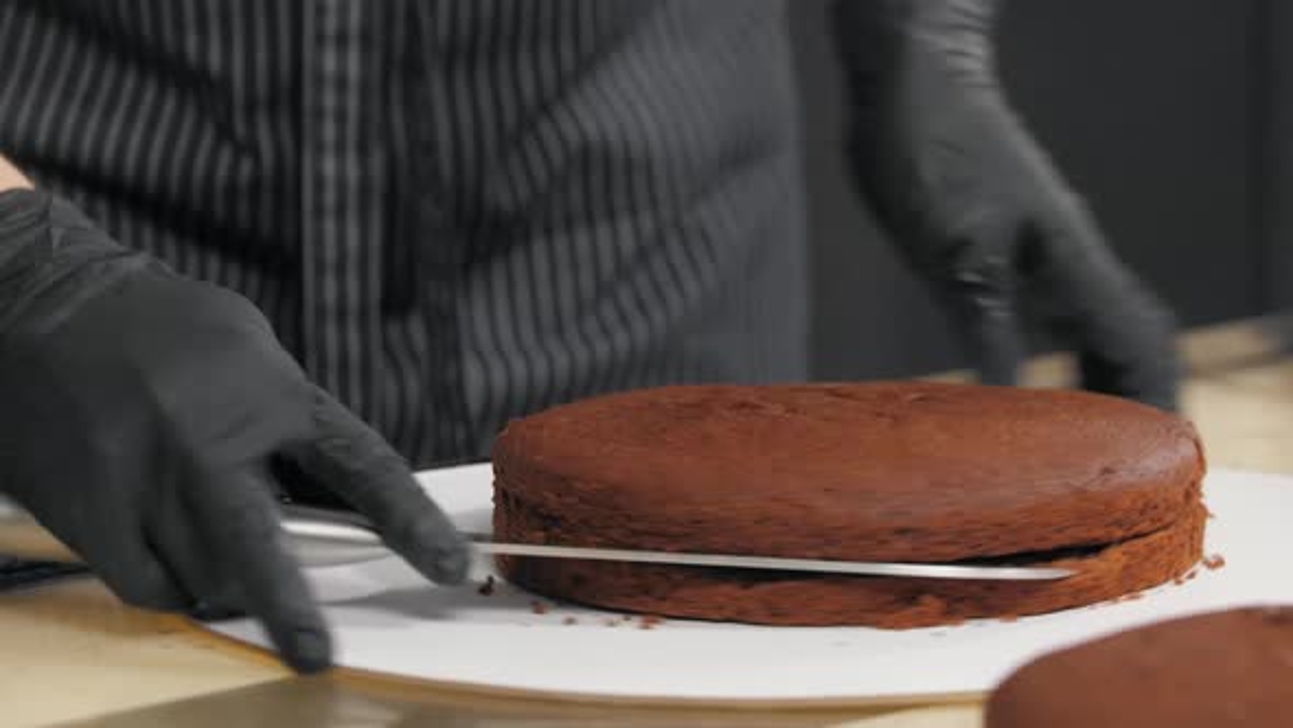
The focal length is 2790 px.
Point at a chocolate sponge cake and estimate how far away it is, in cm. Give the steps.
Position in the image: (849, 501)
Endpoints: (500, 501), (1197, 494)
Apparent size = sqrt((1197 - 500)**2 + (501 - 494)**2) = 697 px
Actual size ~ 23.0 cm
Depth = focal length * actual size / apparent size = 2790 * 23.0 / 697 = 92.1 cm
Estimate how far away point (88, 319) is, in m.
0.924
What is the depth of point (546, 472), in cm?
93.7
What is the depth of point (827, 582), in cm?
89.1
